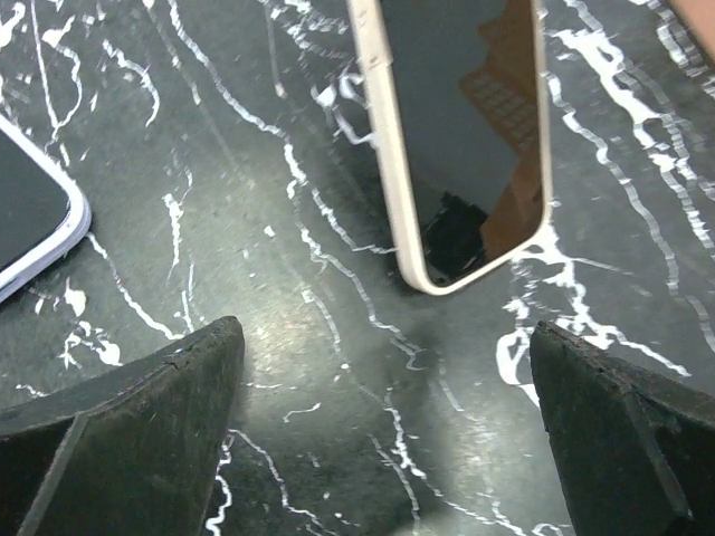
Input: Would you say the point at 558,345 or the point at 44,42 is farther from the camera?
A: the point at 44,42 B: the point at 558,345
Output: A: the point at 44,42
Input: Distance from camera to the point at 244,323: does it exceed 100 millimeters?
A: Yes B: No
Output: A: Yes
Input: how about the point at 374,76, is it farther than 100 millimeters from the camera
A: No B: Yes
Output: B: Yes
Input: If I'm looking through this camera, how far away is the point at 587,118?
A: 31 millimeters B: 61 millimeters C: 232 millimeters D: 118 millimeters
Output: C: 232 millimeters
Input: From the point at 374,76, how far is the point at 44,42?
A: 243 millimeters B: 142 millimeters C: 415 millimeters
Output: B: 142 millimeters
Input: How far from the camera would you say the point at 278,63 is?
A: 147 millimeters B: 210 millimeters
Output: B: 210 millimeters
Input: Can you tell how far the point at 554,270 is from the camera?
A: 206 millimeters B: 366 millimeters
Output: A: 206 millimeters
